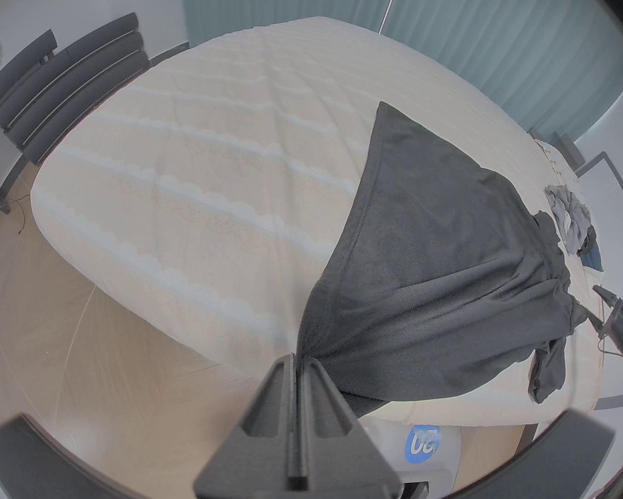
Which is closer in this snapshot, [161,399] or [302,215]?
[302,215]

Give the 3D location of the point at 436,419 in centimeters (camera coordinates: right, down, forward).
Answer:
(11.6, 15.0, 12.5)

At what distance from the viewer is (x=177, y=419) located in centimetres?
36.5

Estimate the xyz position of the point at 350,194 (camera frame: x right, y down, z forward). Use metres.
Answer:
(0.039, -0.055, 0.193)

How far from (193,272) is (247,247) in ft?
0.158

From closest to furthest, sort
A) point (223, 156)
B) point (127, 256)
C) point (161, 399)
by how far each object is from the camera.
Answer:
point (127, 256) → point (223, 156) → point (161, 399)

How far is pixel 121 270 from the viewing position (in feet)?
0.421

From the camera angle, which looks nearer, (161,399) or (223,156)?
(223,156)

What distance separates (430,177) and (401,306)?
0.595ft

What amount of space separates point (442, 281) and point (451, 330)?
0.147 feet

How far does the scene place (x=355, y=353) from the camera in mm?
133

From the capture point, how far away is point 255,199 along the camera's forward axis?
170mm

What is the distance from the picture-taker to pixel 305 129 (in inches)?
8.45

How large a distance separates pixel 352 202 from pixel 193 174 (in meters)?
0.158

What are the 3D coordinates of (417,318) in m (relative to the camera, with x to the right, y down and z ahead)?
(0.088, 0.055, 0.148)

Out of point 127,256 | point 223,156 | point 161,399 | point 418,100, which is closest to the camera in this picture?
point 127,256

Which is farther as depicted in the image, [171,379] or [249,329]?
[171,379]

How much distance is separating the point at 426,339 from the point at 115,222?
30.0 centimetres

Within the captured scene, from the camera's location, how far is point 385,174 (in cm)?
21.2

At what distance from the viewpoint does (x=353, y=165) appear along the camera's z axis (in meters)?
0.208

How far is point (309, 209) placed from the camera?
17.7cm

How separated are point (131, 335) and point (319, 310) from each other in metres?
0.641

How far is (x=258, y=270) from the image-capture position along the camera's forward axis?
150 millimetres
